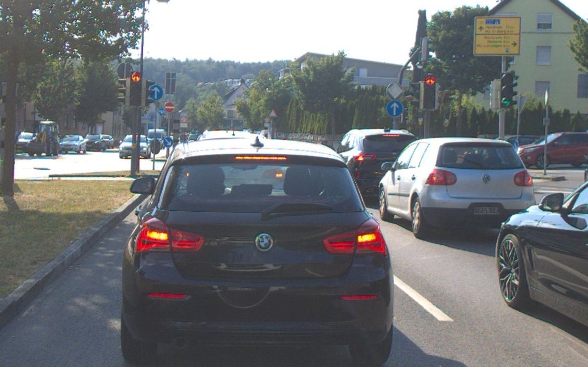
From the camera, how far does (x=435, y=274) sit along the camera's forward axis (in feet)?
30.8

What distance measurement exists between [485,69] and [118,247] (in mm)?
44780

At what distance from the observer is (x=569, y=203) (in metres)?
6.89

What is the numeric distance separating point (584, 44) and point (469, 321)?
56883mm

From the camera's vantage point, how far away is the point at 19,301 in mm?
6711

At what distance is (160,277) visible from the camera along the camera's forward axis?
4.82 meters

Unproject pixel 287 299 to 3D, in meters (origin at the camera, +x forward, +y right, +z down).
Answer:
(4.96, -0.04, 0.65)

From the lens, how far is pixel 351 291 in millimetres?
4874

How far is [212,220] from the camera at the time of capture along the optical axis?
16.3ft

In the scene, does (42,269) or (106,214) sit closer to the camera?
(42,269)

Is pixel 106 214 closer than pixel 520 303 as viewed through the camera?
No

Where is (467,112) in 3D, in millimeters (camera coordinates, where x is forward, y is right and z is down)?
(58593, 11904, -4682)

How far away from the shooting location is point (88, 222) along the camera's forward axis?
12645 millimetres

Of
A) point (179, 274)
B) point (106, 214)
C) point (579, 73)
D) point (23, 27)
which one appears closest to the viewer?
point (179, 274)

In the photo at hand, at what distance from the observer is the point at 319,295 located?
4892 mm

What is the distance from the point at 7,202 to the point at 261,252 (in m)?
12.2

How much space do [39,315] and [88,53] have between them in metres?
10.3

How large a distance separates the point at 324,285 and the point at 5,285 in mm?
3781

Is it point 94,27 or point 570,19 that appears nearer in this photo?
point 94,27

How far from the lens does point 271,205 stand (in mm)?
4993

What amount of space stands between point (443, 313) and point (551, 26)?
221 feet

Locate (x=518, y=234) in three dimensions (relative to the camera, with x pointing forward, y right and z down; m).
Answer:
(7.75, 2.01, 0.43)

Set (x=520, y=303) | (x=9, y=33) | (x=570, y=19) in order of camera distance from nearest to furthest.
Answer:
(x=520, y=303), (x=9, y=33), (x=570, y=19)
